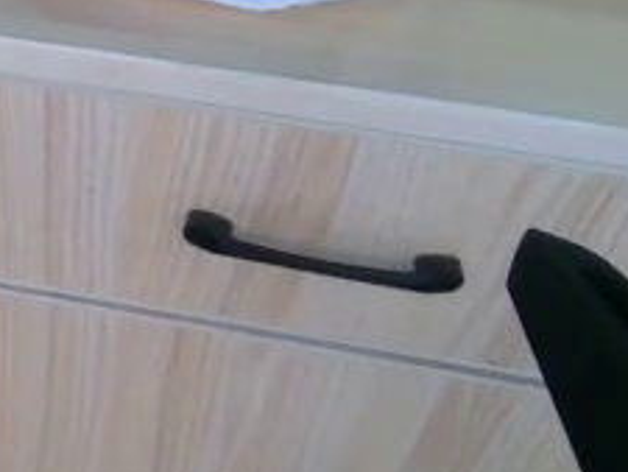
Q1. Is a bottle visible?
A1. No

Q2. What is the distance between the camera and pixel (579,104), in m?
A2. 0.413 meters

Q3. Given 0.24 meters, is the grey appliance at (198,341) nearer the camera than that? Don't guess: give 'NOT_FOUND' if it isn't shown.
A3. NOT_FOUND

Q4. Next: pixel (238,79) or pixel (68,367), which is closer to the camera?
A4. Pixel (238,79)

